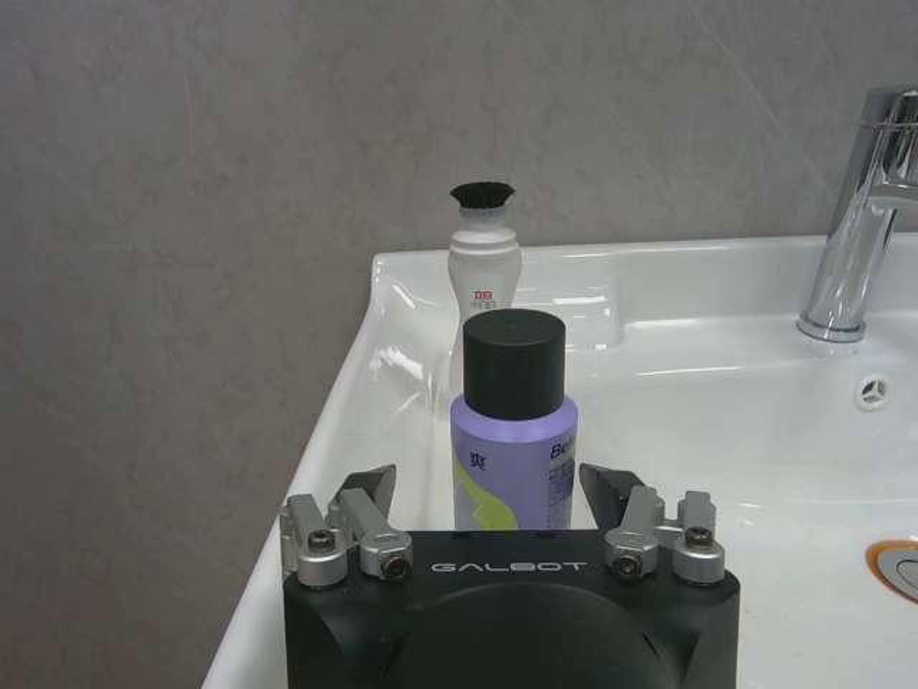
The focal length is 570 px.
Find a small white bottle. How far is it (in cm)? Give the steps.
Pixel: (484, 264)
Opposite edges: (453, 286), (515, 286)
Span in pixels = 515 - 453 = 62 px
Physical span ~ 3.6 cm
Distance from the camera = focal length * physical span / span in pixels = 570 * 3.6 / 62 = 33.1 cm
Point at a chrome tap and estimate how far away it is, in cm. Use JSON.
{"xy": [859, 216], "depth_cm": 42.9}
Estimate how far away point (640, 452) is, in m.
0.44
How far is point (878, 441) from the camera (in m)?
0.45
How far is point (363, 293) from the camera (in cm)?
53.7
